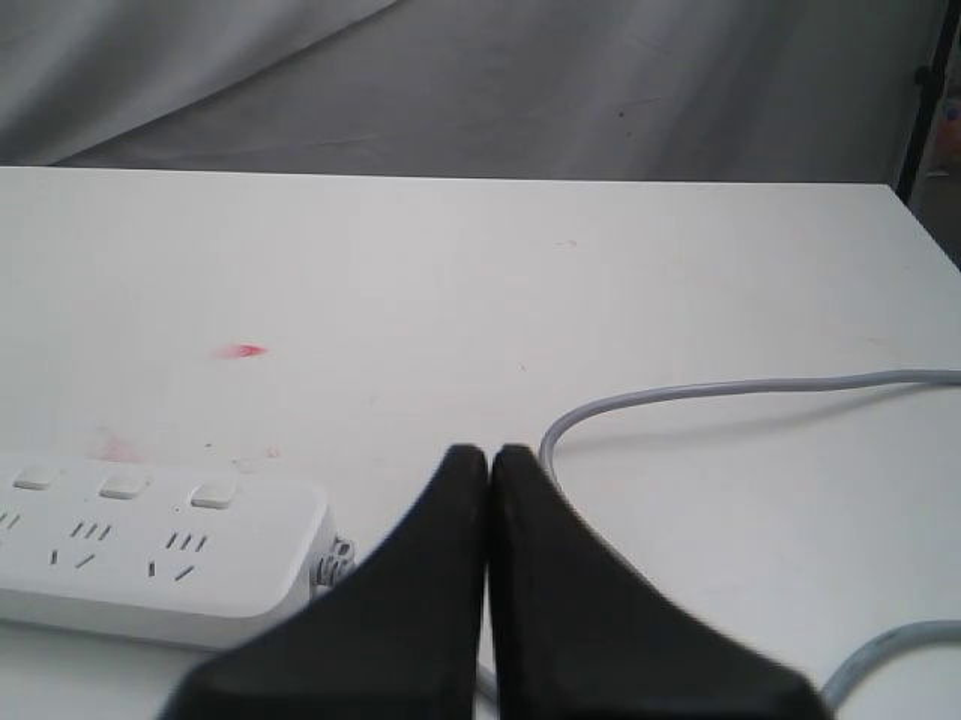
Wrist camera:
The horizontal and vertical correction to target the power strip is eleven centimetres to the left and eleven centimetres down.
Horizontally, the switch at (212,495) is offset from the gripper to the left.
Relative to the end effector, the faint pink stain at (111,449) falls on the left.
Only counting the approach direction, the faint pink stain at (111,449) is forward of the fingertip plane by twenty-five centimetres.
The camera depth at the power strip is twenty-nine centimetres.
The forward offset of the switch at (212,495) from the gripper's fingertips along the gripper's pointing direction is seventeen centimetres.
